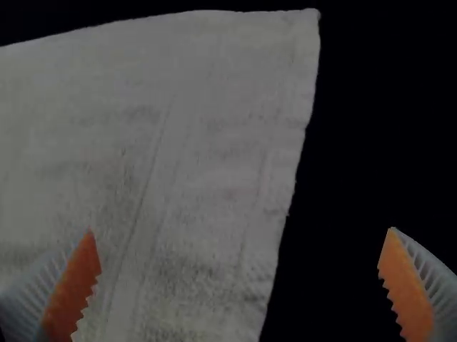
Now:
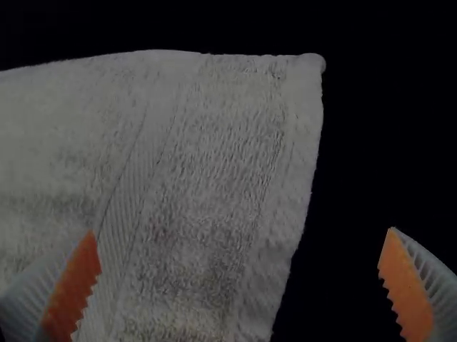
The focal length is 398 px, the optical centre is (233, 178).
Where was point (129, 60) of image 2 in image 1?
[178, 18]
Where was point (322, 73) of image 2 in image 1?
[319, 20]
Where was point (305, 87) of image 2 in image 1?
[307, 28]
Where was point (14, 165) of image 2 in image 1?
[80, 96]
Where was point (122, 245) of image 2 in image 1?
[179, 135]
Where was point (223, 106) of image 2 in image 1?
[251, 42]
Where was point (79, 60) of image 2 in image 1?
[136, 20]
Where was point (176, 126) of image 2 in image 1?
[218, 56]
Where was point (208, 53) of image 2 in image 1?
[239, 11]
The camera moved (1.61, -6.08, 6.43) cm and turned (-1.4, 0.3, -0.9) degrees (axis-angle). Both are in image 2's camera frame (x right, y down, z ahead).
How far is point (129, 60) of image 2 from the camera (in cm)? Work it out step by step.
In image 1: (178, 18)
Lens distortion: too large to triangulate
Estimated depth ≈ 19.8 cm
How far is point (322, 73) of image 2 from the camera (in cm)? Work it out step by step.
In image 1: (319, 20)
Lens distortion: too large to triangulate
Estimated depth ≈ 16.7 cm
